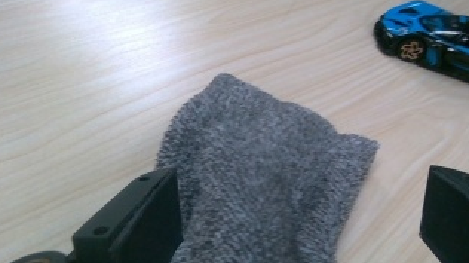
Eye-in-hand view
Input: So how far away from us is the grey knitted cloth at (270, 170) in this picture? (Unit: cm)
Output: roughly 13.4 centimeters
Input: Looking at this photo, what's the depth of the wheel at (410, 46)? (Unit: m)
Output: roughly 0.267 meters
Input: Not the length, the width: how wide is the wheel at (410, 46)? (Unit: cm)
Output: roughly 2.2 centimeters
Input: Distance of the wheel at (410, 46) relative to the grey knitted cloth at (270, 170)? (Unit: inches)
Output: roughly 8.0 inches
